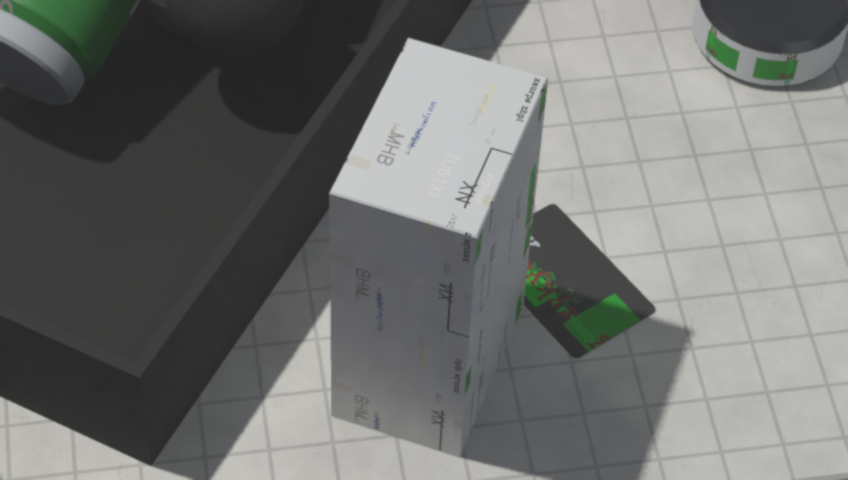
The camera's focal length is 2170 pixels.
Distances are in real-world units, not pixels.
How far is point column 93, row 246 away from point column 500, row 19?
0.273 m.

How far is the box seen at column 432, row 243 away from the card seen at column 577, row 286?
0.202 m.

How far is point column 374, row 244 away from point column 54, row 19?
0.250 m.

How far is point column 122, row 164 away from point column 275, row 64?
0.107 m.

What's the camera depth reading for the box seen at column 432, row 243?
0.923 m.

